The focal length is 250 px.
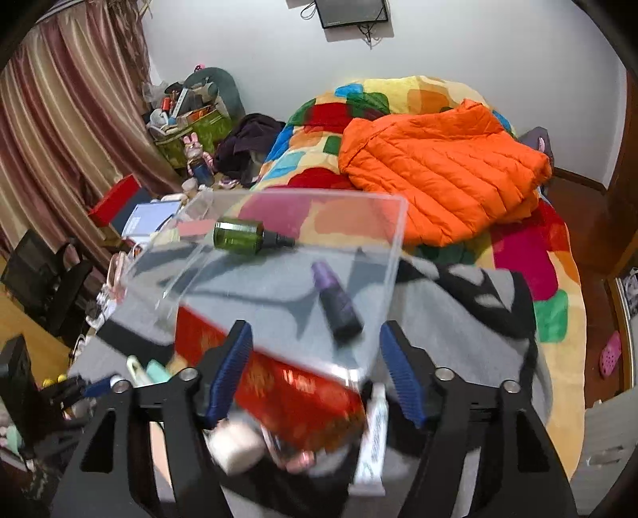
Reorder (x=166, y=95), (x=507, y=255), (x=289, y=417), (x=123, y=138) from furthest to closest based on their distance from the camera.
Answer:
1. (x=166, y=95)
2. (x=123, y=138)
3. (x=507, y=255)
4. (x=289, y=417)

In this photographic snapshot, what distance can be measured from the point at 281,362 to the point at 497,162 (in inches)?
18.32

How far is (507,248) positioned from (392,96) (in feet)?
1.938

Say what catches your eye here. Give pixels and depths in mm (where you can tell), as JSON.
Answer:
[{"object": "green bottle", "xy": [239, 236], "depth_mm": 276}, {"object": "orange jacket", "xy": [439, 167], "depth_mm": 382}, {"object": "clear plastic bin", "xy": [188, 275]}, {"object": "purple spray bottle", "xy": [337, 301], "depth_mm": 219}, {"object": "colourful quilt", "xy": [319, 132], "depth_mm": 678}]

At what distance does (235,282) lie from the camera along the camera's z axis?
10.87 inches

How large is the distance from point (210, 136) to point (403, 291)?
1.730 meters

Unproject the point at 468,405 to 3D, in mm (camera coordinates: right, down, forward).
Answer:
(47, 42, 55)

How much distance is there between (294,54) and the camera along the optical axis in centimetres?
118.0

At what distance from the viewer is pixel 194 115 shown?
136.8 centimetres

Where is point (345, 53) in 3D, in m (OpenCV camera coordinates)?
(0.200, -1.322, 1.115)

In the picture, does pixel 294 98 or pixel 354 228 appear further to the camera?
pixel 294 98

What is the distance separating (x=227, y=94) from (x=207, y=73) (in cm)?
28.1

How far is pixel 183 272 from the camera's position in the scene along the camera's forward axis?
29.6cm

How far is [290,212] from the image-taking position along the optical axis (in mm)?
265

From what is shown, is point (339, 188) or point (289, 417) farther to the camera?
point (339, 188)

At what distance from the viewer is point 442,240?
1.163ft

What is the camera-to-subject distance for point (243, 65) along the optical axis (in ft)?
4.237

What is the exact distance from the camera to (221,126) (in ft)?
4.920
